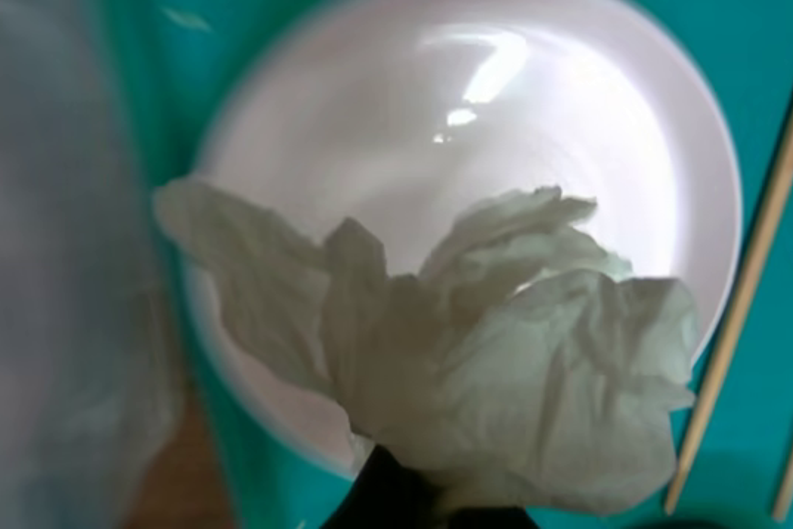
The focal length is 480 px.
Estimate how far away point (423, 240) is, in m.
0.17
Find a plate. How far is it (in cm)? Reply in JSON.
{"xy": [442, 101], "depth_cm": 15.8}
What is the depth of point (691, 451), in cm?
22.4
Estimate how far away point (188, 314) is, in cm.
17.5
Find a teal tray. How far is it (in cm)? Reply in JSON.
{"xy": [186, 40], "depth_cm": 14.7}
